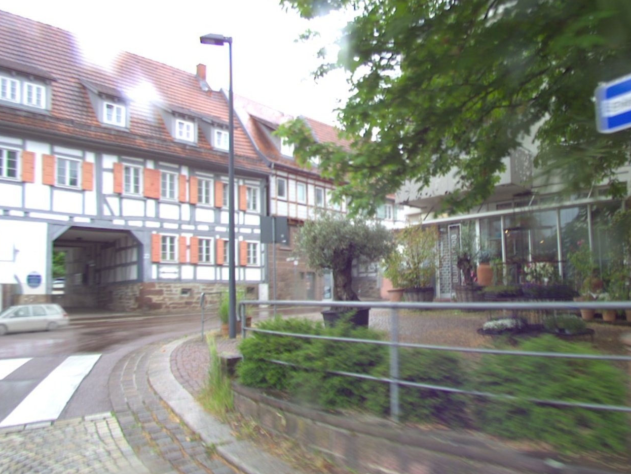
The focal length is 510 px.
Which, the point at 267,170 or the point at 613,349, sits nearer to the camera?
the point at 613,349

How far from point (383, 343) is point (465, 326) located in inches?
95.7

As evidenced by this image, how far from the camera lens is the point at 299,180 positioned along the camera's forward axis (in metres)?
29.4

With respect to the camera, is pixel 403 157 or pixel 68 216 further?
pixel 68 216

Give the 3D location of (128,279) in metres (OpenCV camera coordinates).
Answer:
(-8.41, 1.93, 23.61)

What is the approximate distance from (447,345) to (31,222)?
57.2 ft

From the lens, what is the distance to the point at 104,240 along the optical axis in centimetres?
2463

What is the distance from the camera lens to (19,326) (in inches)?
633

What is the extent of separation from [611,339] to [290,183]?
2238cm

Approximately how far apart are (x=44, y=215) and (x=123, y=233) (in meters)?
3.25

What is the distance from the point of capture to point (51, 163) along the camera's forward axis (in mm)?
20403

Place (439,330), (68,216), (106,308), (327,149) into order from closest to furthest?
(327,149)
(439,330)
(68,216)
(106,308)

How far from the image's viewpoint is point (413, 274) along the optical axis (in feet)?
45.0

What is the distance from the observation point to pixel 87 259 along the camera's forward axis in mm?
27849

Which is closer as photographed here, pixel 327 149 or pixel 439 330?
pixel 327 149

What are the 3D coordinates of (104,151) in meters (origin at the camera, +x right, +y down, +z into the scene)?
(-8.67, -3.40, 21.90)

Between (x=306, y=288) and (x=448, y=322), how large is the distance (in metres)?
19.0

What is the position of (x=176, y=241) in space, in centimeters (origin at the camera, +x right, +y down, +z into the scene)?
(-630, 24, 2373)

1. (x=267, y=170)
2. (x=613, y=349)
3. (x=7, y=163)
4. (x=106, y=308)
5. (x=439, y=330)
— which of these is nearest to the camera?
(x=613, y=349)

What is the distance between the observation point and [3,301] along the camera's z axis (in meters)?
15.4

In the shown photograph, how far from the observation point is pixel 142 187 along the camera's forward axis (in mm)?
22902

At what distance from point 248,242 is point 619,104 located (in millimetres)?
23978

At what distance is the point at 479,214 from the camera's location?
14.5 metres
